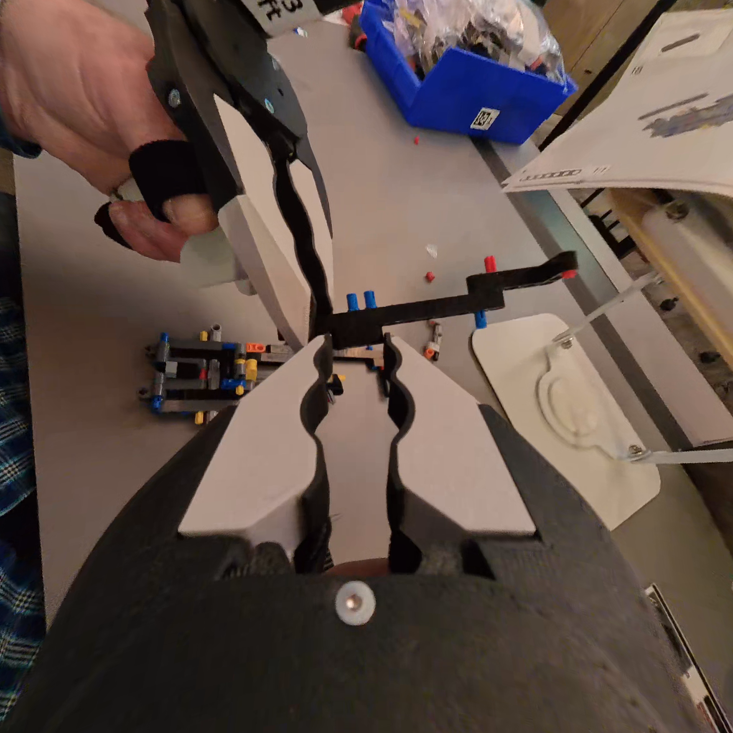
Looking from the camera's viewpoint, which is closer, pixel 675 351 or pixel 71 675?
pixel 71 675

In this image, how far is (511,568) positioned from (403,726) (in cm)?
2.9

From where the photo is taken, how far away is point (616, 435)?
37.1 centimetres

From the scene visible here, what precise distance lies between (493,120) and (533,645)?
691 mm

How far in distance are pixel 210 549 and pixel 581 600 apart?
0.204ft

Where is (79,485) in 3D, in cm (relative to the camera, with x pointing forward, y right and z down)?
(18.7, -16.4, 6.8)

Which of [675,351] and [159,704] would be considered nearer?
[159,704]

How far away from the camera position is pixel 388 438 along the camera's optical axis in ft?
0.899

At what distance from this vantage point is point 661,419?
42.5 cm

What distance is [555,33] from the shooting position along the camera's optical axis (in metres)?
2.589

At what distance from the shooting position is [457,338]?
35.4 cm

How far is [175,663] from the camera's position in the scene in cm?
4.2

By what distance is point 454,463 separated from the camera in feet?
0.252

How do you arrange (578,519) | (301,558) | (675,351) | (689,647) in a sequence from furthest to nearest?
(675,351) → (689,647) → (301,558) → (578,519)

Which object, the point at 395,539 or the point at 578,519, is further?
the point at 395,539

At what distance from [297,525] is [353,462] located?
0.621 ft

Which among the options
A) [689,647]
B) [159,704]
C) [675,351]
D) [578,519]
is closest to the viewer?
[159,704]

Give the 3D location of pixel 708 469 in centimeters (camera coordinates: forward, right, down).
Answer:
(38.3, 38.0, 11.5)

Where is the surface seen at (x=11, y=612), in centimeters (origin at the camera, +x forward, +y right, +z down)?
(16.9, -18.5, 12.8)

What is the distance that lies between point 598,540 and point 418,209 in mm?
431

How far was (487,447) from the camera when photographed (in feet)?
0.266

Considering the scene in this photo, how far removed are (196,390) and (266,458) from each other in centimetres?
17.4

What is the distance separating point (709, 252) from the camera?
0.212 meters
